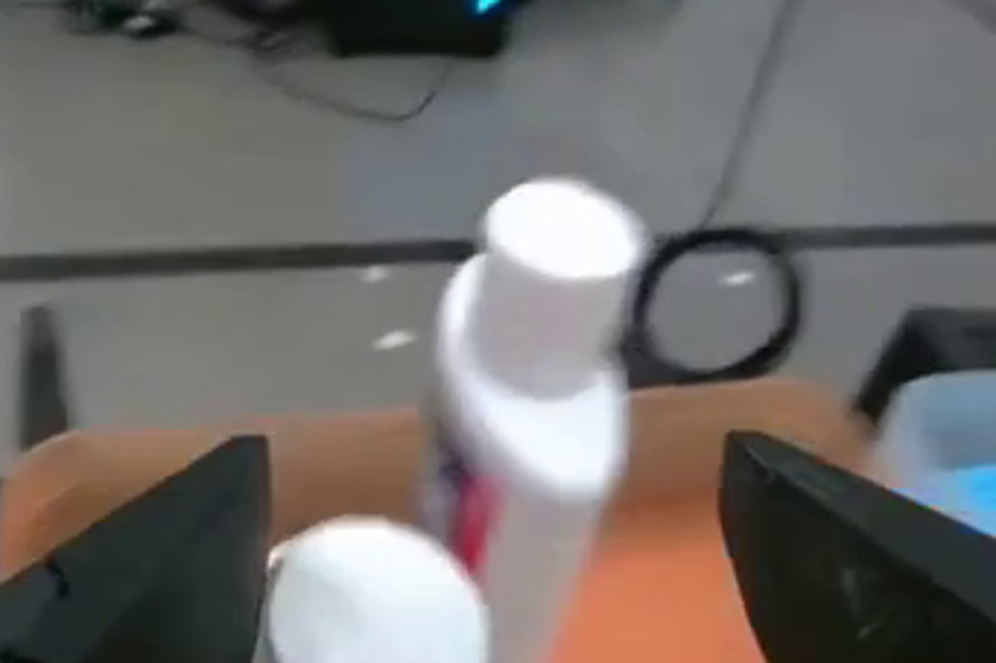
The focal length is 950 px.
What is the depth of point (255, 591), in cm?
9.6
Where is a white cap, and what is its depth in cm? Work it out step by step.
Pixel: (565, 240)
Edges: (513, 384), (583, 182)
Apparent size = √((583 - 513)² + (384 - 182)²) = 214 px
True size ≈ 4.0 cm
Distance = focal length · true size / apparent size = 950 · 4.0 / 214 = 17.8 cm
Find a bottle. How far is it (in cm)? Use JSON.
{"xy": [533, 392], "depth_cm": 17.4}
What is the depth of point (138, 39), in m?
2.373
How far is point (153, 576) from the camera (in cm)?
7.1
